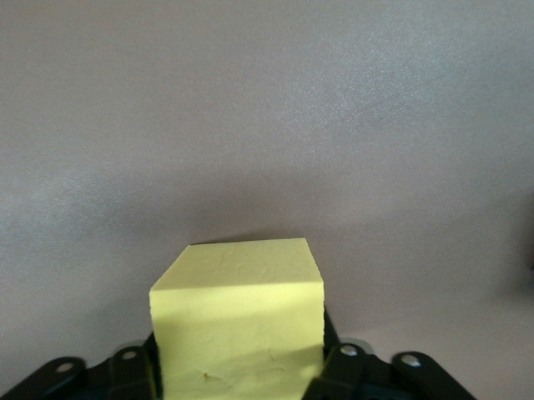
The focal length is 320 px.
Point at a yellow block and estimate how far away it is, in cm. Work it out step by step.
Location: (236, 307)
Edges: (152, 319), (323, 319)
Size in pixels = 323 − 152 = 171 px
Actual size ≈ 6.1 cm
Depth = focal length × actual size / size in pixels = 320 × 6.1 / 171 = 11.4 cm
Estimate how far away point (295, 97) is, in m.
0.160
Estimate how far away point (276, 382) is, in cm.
11.7
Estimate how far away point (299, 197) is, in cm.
16.7
